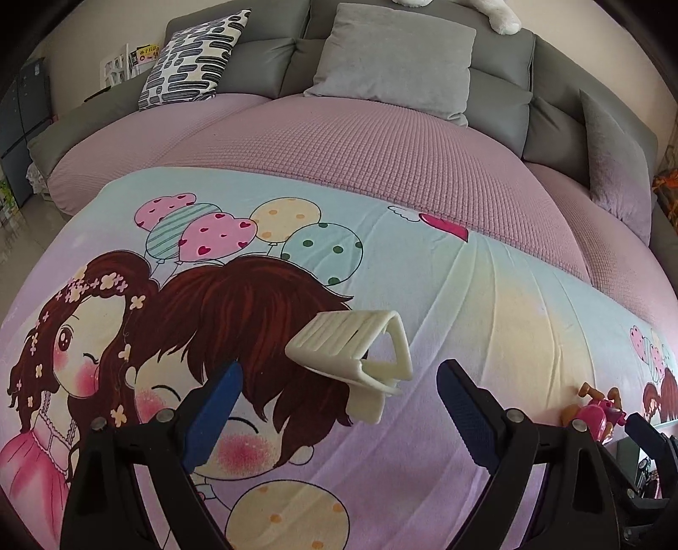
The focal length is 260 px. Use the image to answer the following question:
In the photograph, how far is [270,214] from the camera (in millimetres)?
206

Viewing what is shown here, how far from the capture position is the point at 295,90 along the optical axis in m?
0.637

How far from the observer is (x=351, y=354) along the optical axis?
89 mm

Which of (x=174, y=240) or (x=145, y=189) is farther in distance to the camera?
(x=145, y=189)

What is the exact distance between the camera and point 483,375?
0.457ft

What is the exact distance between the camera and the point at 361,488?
0.102 m

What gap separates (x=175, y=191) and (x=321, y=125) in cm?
26.2

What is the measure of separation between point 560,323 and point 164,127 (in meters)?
0.778

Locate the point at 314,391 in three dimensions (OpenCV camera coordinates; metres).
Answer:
(-0.012, 0.052, 0.128)

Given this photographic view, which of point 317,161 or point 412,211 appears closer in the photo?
point 412,211

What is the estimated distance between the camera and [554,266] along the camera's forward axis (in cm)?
24.1

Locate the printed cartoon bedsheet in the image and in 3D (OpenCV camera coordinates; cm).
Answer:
[487,322], at (10.7, 2.2, 16.3)

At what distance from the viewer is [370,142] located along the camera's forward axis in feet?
1.094

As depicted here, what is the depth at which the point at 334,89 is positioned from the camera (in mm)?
482

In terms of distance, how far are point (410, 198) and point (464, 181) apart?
108mm

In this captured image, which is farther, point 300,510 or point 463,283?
point 463,283

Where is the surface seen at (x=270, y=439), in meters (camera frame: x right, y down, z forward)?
(-0.034, 0.074, 0.112)

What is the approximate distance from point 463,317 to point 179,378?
7.18 inches
